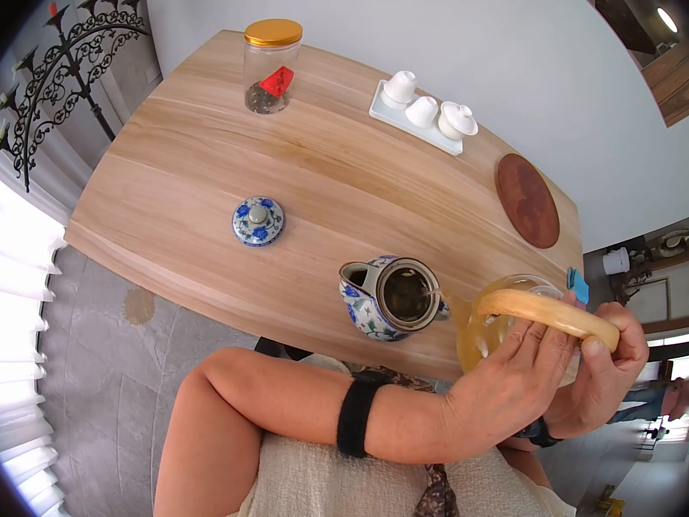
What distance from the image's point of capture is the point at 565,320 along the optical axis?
0.125m

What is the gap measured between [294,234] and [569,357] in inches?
13.74

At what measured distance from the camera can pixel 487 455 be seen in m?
0.176

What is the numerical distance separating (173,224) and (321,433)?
1.060ft

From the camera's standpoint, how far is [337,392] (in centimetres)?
18.1

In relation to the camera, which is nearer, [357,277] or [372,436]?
[372,436]

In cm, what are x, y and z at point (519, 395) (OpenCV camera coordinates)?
(11.9, 9.3, 13.2)

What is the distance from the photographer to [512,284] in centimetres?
22.9

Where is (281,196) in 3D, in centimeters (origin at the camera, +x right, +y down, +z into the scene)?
(-9.2, -8.9, 37.0)

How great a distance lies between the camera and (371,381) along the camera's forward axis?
17.9 centimetres

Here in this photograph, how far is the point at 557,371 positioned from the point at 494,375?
5.7 centimetres

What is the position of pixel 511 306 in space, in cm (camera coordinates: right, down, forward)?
(11.4, 3.3, 15.2)

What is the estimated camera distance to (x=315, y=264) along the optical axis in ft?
1.181

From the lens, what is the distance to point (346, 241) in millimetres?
381

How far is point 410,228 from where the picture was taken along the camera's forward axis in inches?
16.34

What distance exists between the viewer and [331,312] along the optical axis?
1.152ft

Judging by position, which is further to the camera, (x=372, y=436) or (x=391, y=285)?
(x=391, y=285)

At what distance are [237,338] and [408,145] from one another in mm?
888

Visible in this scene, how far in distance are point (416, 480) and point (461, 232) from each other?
400mm

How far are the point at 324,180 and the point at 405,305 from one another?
22.1 centimetres
